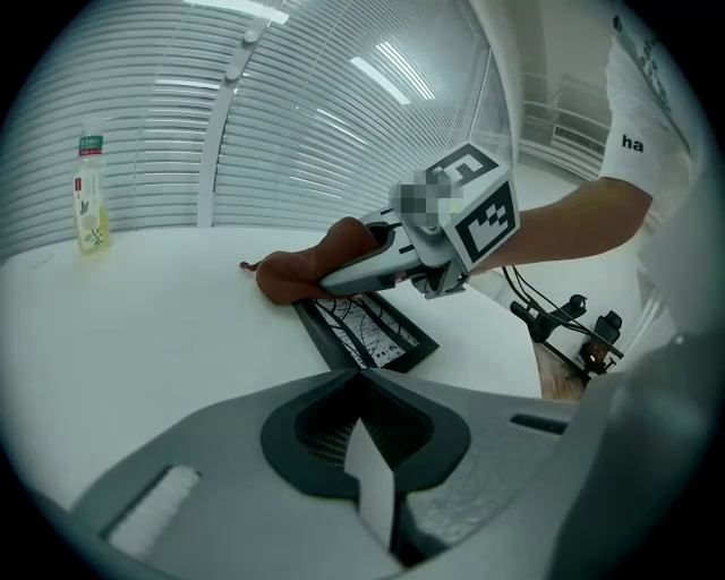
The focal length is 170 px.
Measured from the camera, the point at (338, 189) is 48 centimetres away.
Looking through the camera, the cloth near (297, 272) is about 17 centimetres away.
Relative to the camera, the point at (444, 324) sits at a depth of 26 centimetres.
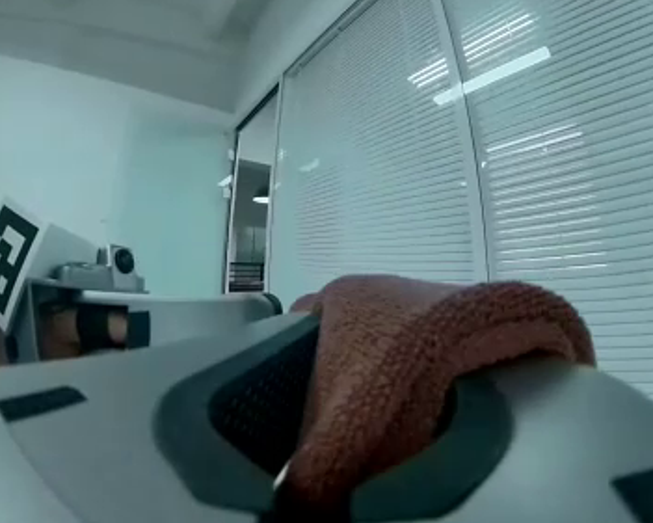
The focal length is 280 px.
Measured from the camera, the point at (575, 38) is 34 centimetres away.
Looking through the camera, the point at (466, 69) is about 56 centimetres away.
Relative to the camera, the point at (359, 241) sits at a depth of 94 centimetres.
